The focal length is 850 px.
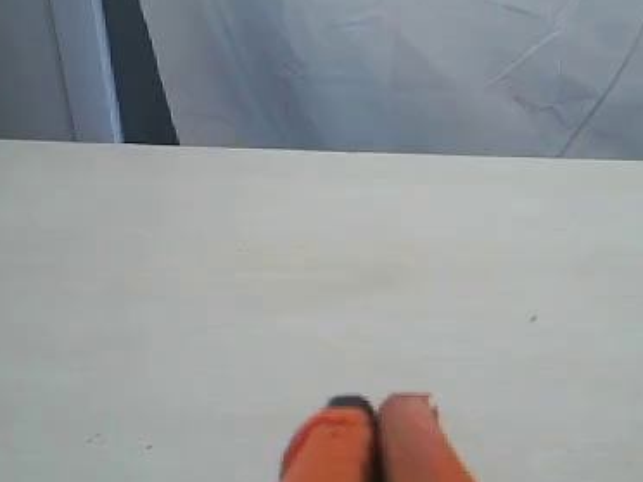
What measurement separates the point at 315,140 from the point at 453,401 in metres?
0.524

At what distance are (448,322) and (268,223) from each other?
17.2cm

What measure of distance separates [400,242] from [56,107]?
0.608 metres

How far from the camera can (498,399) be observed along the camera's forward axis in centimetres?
43.2

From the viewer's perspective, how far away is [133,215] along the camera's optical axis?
62.5 centimetres

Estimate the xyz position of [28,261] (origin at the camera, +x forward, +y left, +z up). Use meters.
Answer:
(0.567, 0.189, -0.013)

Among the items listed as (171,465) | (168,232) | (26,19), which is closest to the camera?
(171,465)

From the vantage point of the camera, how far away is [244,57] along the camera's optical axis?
2.916 ft

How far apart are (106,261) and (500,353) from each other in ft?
0.861

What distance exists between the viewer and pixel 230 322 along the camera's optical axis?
1.636ft

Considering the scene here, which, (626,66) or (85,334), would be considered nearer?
(85,334)

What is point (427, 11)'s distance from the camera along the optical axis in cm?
81.2

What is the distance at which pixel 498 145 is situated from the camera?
0.874 metres

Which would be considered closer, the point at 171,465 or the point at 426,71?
the point at 171,465

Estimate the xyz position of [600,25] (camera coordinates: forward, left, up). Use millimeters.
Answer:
(804, -268, 208)

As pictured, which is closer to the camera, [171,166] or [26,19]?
[171,166]

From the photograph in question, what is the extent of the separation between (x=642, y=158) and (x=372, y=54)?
0.983ft

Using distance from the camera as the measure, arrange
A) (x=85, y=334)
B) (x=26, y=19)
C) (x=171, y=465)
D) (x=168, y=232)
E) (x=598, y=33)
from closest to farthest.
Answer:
1. (x=171, y=465)
2. (x=85, y=334)
3. (x=168, y=232)
4. (x=598, y=33)
5. (x=26, y=19)

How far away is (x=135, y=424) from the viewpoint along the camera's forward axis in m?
0.424

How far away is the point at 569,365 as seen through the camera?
0.456 m

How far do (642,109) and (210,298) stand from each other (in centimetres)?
52.9

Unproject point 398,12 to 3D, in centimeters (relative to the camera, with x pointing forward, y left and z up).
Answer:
(81.7, -7.4, 22.0)

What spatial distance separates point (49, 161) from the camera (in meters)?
0.715
